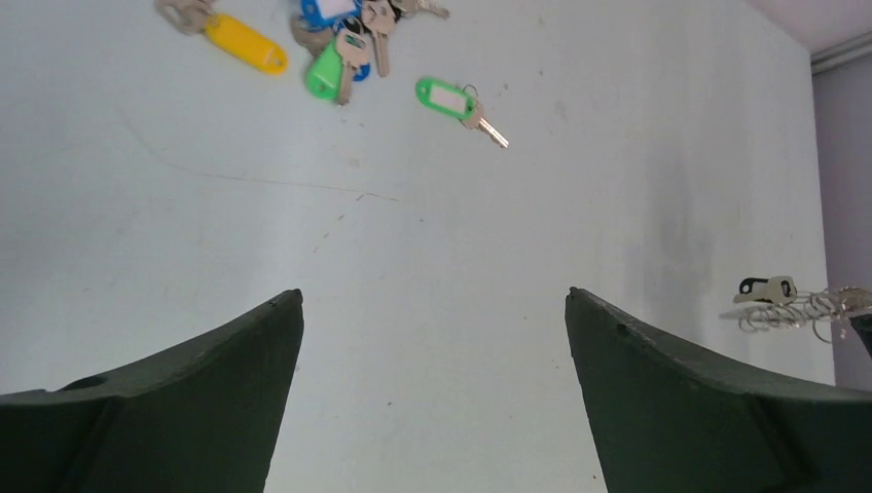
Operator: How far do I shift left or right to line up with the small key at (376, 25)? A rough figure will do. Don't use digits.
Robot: Left: four centimetres
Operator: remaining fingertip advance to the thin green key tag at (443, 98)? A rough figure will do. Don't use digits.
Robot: Twenty-two centimetres
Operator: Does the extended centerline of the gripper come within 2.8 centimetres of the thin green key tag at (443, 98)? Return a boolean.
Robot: False
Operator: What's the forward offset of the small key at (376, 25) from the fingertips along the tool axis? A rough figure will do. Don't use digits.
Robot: Twenty-four centimetres
